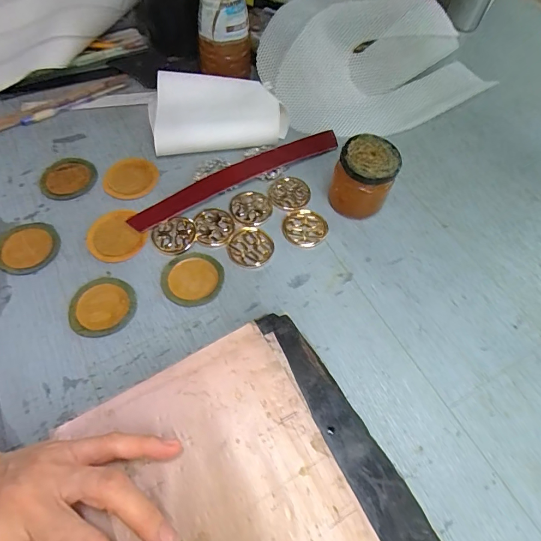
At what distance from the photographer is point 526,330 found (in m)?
0.361

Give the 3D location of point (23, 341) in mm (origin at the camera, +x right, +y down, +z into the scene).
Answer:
(-216, 62, 338)

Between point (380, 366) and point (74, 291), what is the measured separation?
0.288 meters

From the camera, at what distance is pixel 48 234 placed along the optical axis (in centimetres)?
38.6

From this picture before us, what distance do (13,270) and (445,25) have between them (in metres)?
0.623

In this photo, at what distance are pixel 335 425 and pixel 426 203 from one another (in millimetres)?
272

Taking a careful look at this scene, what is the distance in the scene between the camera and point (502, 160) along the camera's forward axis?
0.469 metres

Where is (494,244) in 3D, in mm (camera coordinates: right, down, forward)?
(237, -28, 408)

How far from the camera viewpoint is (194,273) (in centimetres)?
37.3

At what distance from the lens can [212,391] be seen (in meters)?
0.280

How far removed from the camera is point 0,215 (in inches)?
15.85

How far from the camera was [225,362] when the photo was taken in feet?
0.951

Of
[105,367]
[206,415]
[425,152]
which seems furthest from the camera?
[425,152]

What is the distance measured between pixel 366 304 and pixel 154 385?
0.665ft

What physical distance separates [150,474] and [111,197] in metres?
0.283

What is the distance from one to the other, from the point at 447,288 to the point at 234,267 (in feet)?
0.689

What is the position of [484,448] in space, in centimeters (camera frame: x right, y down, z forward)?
(17.0, 14.1, 30.7)

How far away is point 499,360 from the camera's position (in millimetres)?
344

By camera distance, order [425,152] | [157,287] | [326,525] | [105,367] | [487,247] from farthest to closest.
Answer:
1. [425,152]
2. [487,247]
3. [157,287]
4. [105,367]
5. [326,525]

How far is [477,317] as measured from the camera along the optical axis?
36.4 cm

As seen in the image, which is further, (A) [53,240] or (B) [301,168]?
(B) [301,168]

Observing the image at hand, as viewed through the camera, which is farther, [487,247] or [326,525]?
[487,247]

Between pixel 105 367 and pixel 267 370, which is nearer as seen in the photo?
pixel 267 370
